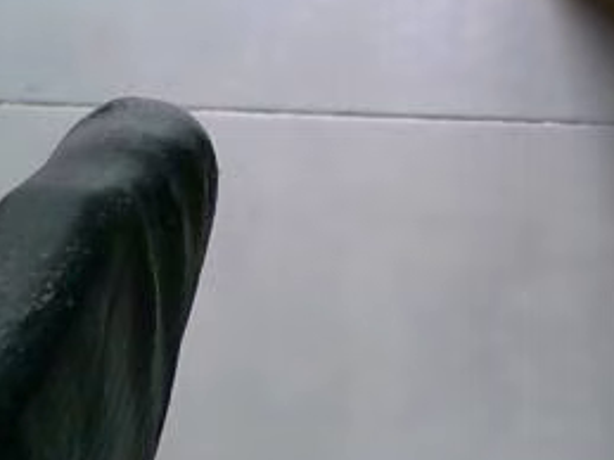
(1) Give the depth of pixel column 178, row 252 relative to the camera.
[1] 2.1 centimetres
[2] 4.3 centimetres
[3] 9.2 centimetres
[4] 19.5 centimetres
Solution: 3
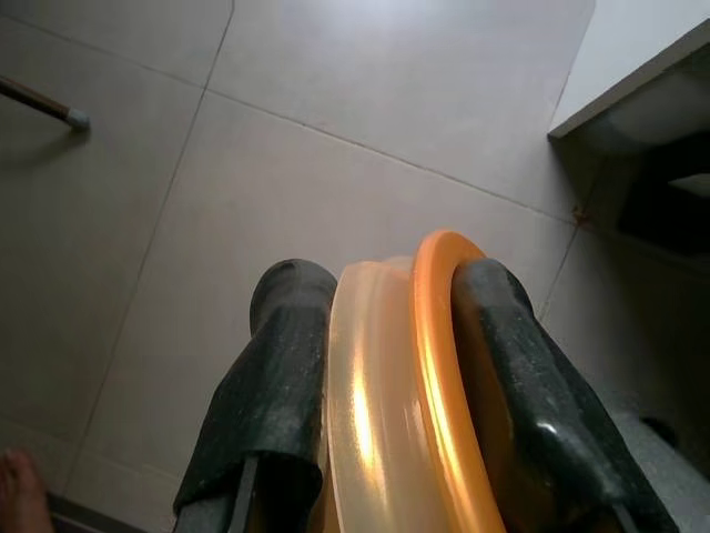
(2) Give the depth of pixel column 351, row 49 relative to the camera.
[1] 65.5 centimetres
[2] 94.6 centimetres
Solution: 1
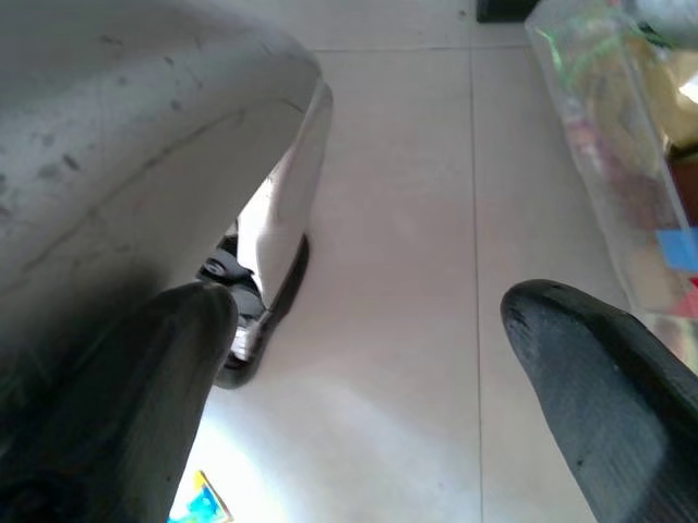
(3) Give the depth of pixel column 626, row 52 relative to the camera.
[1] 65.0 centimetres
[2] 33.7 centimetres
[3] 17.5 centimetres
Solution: 2
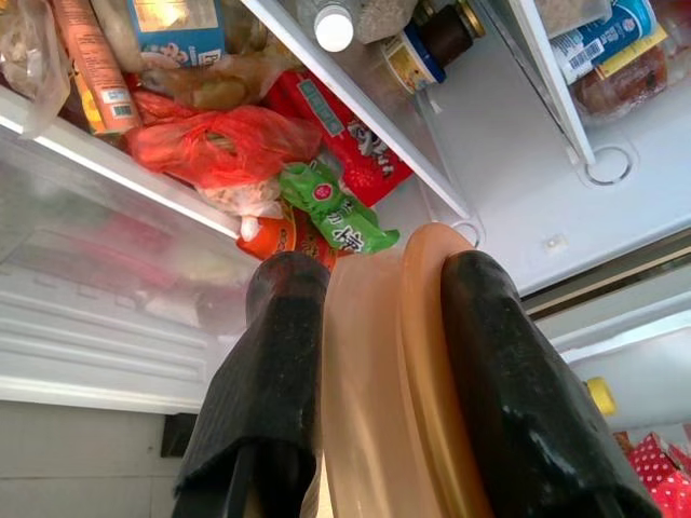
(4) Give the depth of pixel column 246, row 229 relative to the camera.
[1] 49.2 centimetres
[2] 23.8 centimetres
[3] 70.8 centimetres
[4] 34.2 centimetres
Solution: 1
